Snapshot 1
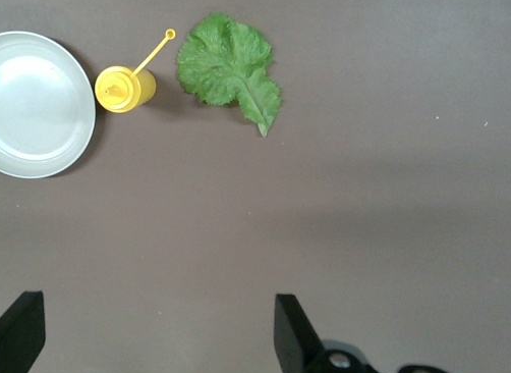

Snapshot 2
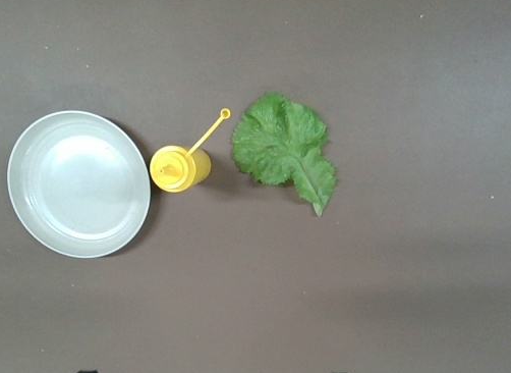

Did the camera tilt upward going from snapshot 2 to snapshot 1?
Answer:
no
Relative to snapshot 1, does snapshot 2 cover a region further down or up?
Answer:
up
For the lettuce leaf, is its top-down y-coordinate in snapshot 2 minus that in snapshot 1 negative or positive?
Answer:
positive
